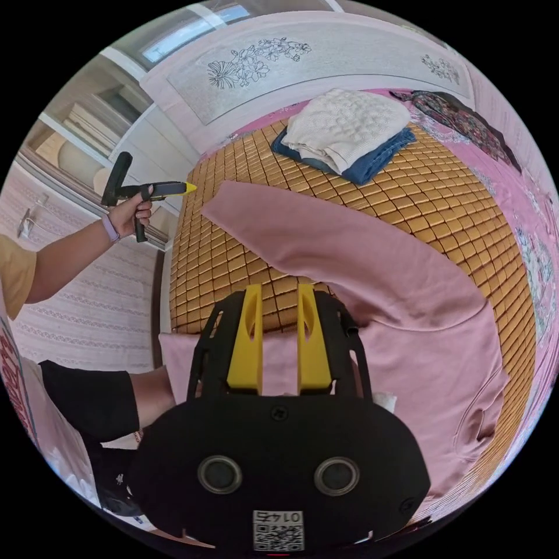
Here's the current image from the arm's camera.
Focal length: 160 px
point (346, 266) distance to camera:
19.8 cm.
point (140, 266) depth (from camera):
113.1 cm.
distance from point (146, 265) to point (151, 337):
65.6 cm.
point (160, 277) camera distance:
132.1 cm.
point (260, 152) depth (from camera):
36.6 cm.
